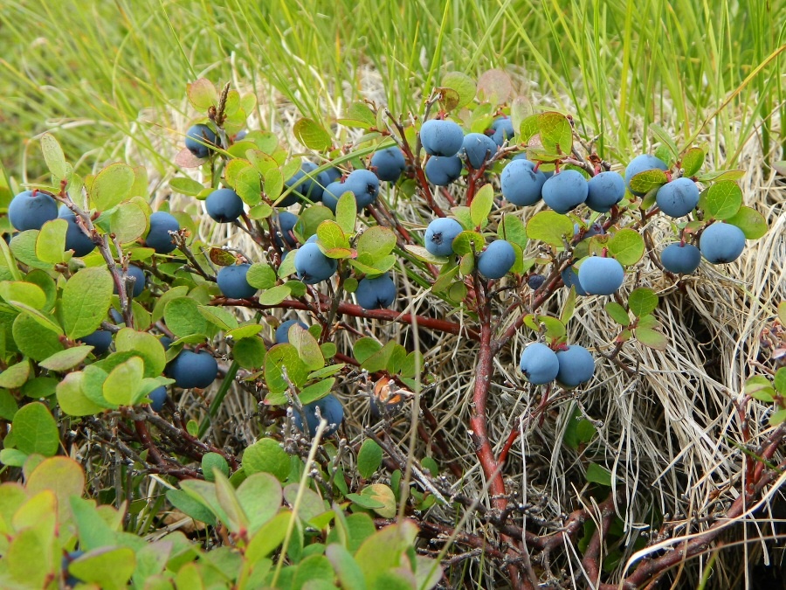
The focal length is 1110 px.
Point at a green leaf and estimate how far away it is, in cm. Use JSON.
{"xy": [86, 301], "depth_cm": 20.0}
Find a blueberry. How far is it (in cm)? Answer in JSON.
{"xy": [325, 412], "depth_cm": 21.2}
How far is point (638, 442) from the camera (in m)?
0.239
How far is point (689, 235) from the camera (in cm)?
21.6
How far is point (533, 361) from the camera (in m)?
0.202
